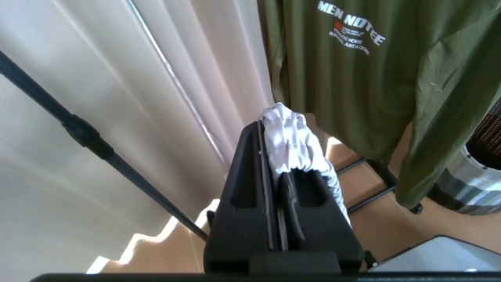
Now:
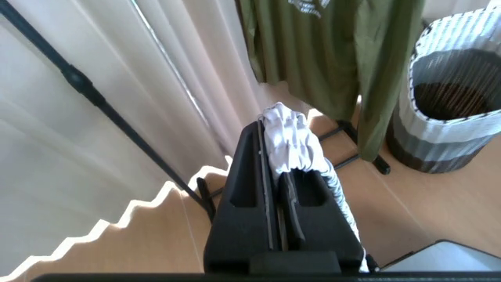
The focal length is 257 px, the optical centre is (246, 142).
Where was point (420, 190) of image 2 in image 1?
[458, 235]
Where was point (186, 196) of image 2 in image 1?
[193, 232]
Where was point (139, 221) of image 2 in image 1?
[143, 257]
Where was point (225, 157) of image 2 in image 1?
hidden
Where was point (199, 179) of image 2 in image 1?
[209, 212]
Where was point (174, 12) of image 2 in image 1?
[194, 43]
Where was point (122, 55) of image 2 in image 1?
[133, 88]
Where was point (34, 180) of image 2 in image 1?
[27, 222]
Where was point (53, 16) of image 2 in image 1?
[55, 47]
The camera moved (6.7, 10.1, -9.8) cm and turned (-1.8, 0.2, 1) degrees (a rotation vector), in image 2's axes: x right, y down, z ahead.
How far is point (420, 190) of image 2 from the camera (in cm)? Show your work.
Same point in image 1: (458, 235)
Lens distortion: small
Without the rotation = (458, 235) rotated by (1.8, -0.2, -1) degrees = (456, 222)
Disparity in x = 456 − 420 = 36 px
Pixels from centre = 456 − 246 = 210 px
Depth = (focal length × move right − pixels from centre × move ahead) ÷ disparity = (257 × 6.7 − 210 × (-9.8)) ÷ 36 = (1721.9 − (-2058)) ÷ 36 = 3779.9 ÷ 36 = 105.0 cm
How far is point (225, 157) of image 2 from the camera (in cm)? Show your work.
Same point in image 1: hidden, so can't triangulate
Depth by eye ≈ 124.5 cm
